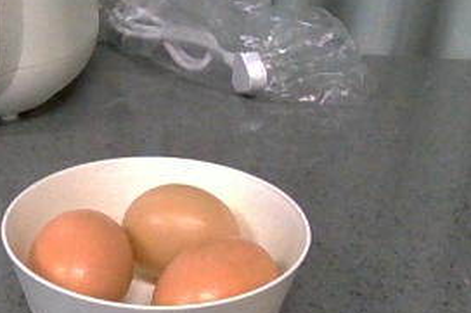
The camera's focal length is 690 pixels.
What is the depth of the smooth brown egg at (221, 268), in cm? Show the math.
Actual size ≈ 4.5 cm
Edges: (157, 284), (271, 256)
Apparent size = √((271 − 157)² + (284 − 256)²) = 117 px
Distance from the camera = focal length × actual size / apparent size = 690 × 4.5 / 117 = 26.5 cm
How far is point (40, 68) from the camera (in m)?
0.453
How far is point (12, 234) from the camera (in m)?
0.265
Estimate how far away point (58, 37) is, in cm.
45.6
